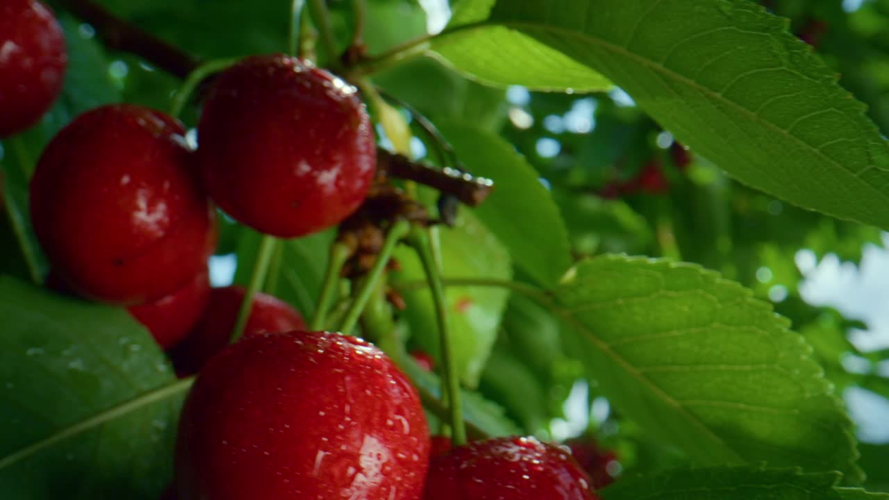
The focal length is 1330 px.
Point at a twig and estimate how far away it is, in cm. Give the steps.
Pixel: (437, 177)
Edge pixels: (377, 158), (489, 194)
Apparent size = √((489 − 377)² + (194 − 158)²) = 118 px
Physical size ≈ 1.4 cm
Distance = focal length × physical size ÷ apparent size = 1330 × 1.4 ÷ 118 = 15.8 cm
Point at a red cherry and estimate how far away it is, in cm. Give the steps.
Pixel: (122, 206)
Edge pixels: (92, 110), (152, 299)
Apparent size = √((152 − 92)² + (299 − 110)²) = 198 px
Physical size ≈ 2.2 cm
Distance = focal length × physical size ÷ apparent size = 1330 × 2.2 ÷ 198 = 14.8 cm
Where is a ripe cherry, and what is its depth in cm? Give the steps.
Pixel: (301, 423)
Edge pixels: (180, 424), (426, 423)
Apparent size = √((426 − 180)² + (424 − 423)²) = 246 px
Physical size ≈ 2.3 cm
Distance = focal length × physical size ÷ apparent size = 1330 × 2.3 ÷ 246 = 12.4 cm
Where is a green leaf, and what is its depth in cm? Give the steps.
Pixel: (704, 366)
Edge pixels: (568, 280), (859, 470)
Apparent size = √((859 − 568)² + (470 − 280)²) = 348 px
Physical size ≈ 4.1 cm
Distance = focal length × physical size ÷ apparent size = 1330 × 4.1 ÷ 348 = 15.7 cm
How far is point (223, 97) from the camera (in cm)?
14.5
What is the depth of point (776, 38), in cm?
12.7
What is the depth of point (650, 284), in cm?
15.9
